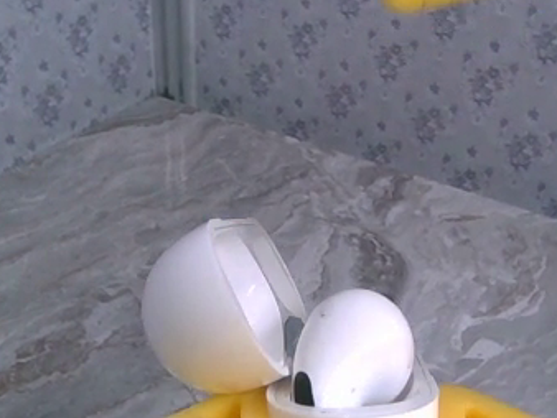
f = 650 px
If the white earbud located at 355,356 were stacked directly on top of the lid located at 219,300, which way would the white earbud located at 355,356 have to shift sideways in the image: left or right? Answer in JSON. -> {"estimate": "left"}
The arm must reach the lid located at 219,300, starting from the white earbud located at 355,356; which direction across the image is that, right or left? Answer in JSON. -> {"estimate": "left"}
